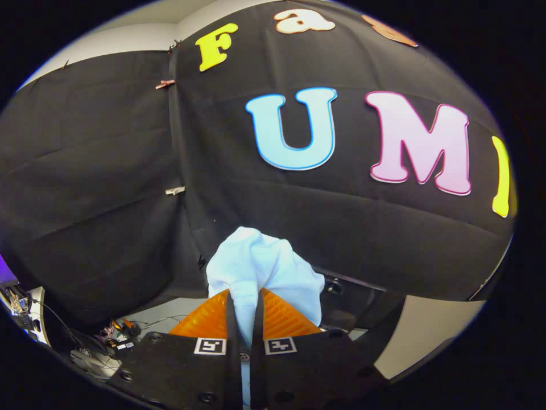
Operator: 30 centimetres — is the black booth wall at 106,187 closer than that to the camera? Write 1 for yes and 0 for no.
Robot: 0
Operator: the camera and the spot at pixel 392,297 more than 110 centimetres apart? Write 1 for yes and 0 for no.
Robot: 0
Operator: Measure the black booth wall at 106,187 to the spot at pixel 266,339, straight line. A rough figure will do. Write numbers in words.
Robot: Ninety-four centimetres
Operator: The spot at pixel 143,229 — depth? A rough figure will do. Write numbers in words.
Robot: Seventy-nine centimetres
Operator: Tell me how far into the scene the spot at pixel 201,292 sits, measured from the camera. A rough figure will do. Write numbers in words.
Robot: One hundred eleven centimetres
Operator: how far apart the spot at pixel 143,229 and the spot at pixel 348,158
A rough figure will do. Write numbers in words.
Robot: Ninety-nine centimetres
